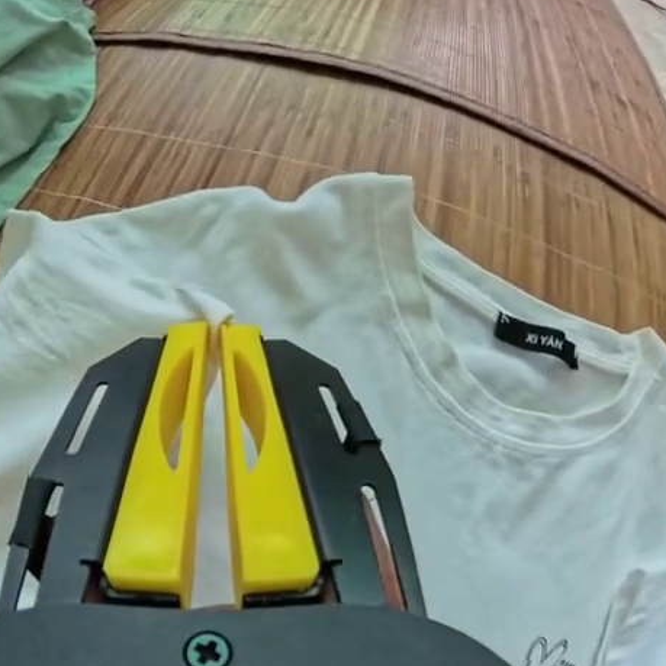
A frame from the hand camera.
The distance between the lens and pixel (x=322, y=7) is 33.8 centimetres.
The distance between the lens and pixel (x=261, y=68) is 29.6 centimetres.
The distance between the lens and pixel (x=51, y=637) is 3.5 centimetres.
The distance between the lens and pixel (x=560, y=235) is 28.2 centimetres.
The distance between the lens and pixel (x=530, y=153) is 30.5 centimetres.
The distance between the lens and pixel (x=148, y=74) is 28.3 centimetres.
Pixel (x=80, y=97) sits 25.4 centimetres from the camera.
